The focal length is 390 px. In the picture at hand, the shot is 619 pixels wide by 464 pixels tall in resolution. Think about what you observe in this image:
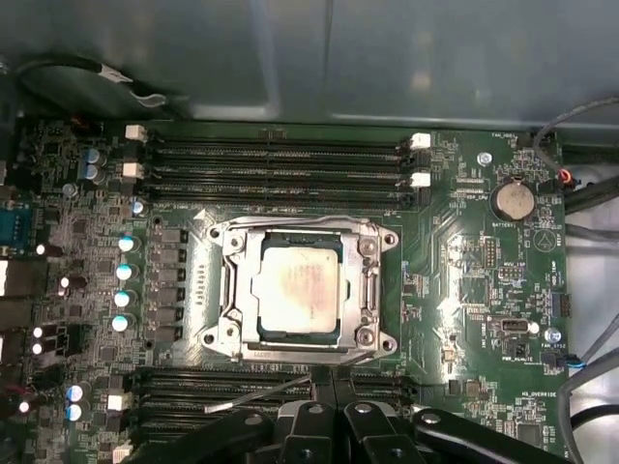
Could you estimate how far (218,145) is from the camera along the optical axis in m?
0.21

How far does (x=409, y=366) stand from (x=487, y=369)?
0.136ft

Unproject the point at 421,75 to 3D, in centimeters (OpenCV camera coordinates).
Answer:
(4.9, -6.8, 16.3)

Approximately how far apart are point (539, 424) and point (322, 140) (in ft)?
0.62

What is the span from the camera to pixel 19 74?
0.16 meters

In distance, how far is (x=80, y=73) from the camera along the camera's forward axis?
0.17 m

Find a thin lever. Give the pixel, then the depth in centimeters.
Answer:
(259,395), 19.7 centimeters

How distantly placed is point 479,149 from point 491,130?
0.044 feet

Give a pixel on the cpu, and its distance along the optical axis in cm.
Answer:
(299, 286), 19.6 cm

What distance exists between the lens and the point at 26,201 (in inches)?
8.15

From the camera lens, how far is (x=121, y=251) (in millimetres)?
206

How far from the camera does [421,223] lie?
0.681ft

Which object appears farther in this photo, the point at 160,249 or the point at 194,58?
the point at 160,249

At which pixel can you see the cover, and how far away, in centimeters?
[367,282], 19.8 centimeters

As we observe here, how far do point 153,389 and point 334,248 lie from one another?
11.8 centimetres

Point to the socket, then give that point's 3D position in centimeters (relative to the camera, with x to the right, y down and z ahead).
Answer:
(233,290), at (-3.8, 2.8, 20.0)

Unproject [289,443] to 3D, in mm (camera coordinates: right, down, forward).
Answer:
(-4, 49, 90)

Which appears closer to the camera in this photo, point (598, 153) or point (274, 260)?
point (274, 260)

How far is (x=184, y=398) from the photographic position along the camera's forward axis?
197 millimetres

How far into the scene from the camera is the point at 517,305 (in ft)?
0.67

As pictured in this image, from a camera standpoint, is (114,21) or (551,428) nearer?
(114,21)
